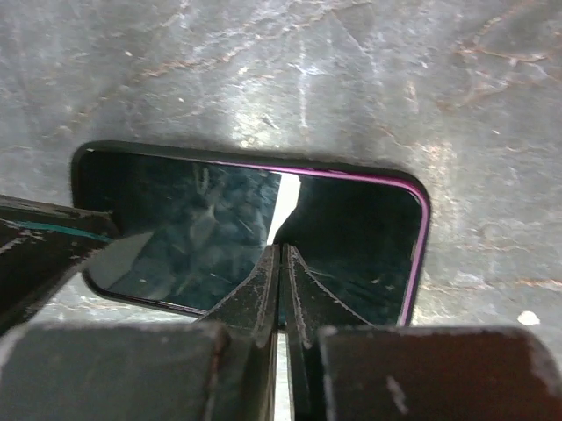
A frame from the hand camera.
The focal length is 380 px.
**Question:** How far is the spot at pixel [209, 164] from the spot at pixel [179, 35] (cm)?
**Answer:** approx 5.3 centimeters

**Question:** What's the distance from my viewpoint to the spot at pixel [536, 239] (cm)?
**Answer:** 14.5 centimeters, roughly.

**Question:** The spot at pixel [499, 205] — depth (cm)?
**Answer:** Looks like 14.4 centimeters.

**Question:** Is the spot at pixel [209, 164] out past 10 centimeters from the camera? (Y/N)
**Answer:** Y

